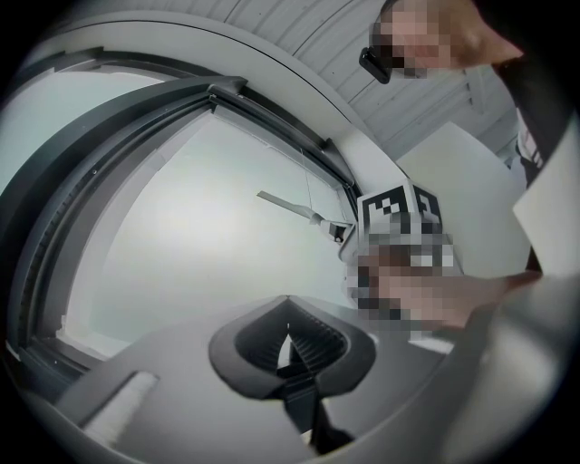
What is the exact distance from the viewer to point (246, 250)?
0.265 metres

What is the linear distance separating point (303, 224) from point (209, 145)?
370 millimetres

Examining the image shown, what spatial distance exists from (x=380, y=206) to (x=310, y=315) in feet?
0.395

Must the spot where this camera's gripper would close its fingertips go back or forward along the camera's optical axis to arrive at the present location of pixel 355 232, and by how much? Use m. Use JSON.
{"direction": "forward", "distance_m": 0.041}

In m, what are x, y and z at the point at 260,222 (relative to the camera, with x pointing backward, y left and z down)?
(-0.320, 0.068, -0.024)

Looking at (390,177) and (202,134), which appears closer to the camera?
(202,134)

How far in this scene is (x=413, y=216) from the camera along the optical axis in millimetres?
91

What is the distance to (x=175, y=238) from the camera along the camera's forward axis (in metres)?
0.188

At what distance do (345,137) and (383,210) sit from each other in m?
1.219

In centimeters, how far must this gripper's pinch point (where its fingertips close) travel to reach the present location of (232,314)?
14.9

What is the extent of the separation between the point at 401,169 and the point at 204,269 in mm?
875

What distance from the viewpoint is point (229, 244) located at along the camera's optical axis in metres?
0.249

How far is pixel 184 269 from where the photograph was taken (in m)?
0.179

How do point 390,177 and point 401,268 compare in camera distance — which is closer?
point 401,268

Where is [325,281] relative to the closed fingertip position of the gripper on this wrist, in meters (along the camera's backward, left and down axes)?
(-0.256, -0.096, 0.084)

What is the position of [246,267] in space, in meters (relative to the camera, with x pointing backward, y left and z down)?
(-0.248, 0.079, 0.066)

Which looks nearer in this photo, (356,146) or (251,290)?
(251,290)

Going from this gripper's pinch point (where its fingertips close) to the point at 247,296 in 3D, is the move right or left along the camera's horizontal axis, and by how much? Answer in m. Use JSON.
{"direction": "left", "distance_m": 0.080}

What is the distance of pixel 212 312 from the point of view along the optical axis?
6.96 inches

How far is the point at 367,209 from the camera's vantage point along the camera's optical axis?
0.447 feet

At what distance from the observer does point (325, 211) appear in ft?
1.840

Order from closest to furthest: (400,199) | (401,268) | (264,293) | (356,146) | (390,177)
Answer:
(400,199) < (401,268) < (264,293) < (390,177) < (356,146)

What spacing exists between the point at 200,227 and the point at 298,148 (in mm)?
492

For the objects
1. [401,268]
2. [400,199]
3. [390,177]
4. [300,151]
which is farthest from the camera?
[390,177]

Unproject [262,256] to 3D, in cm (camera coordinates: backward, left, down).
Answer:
(-28.1, 5.6, 5.1)

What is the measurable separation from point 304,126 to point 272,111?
11.69 inches

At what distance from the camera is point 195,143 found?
0.966ft
